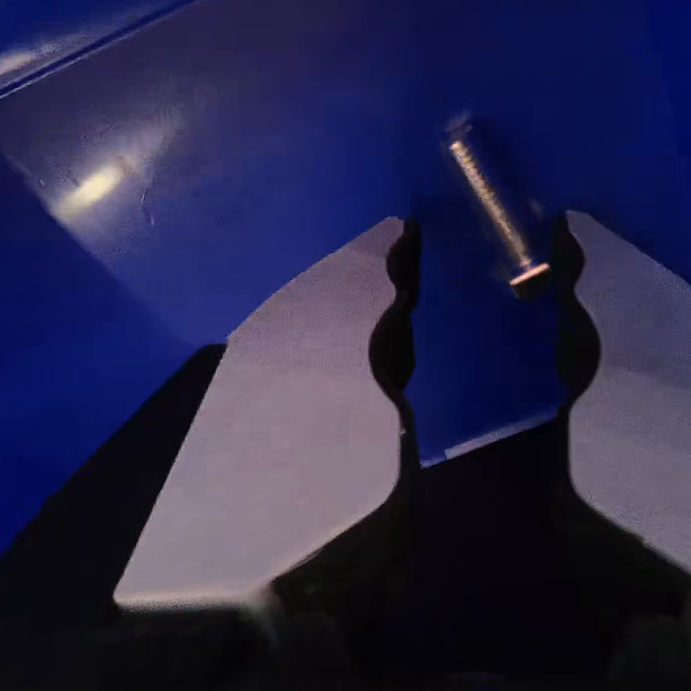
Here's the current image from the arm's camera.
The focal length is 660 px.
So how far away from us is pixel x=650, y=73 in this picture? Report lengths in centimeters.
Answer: The camera is 12.0 cm from pixel x=650, y=73.
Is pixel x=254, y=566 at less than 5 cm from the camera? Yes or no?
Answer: No.
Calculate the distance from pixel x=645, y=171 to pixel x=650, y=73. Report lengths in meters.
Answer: ~0.022 m
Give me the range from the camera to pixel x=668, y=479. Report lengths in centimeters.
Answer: Estimated at 6.9 cm.
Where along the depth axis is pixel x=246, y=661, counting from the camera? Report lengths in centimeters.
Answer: Around 7.0 cm.
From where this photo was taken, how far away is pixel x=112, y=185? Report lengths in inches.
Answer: I'd estimate 5.9 in.
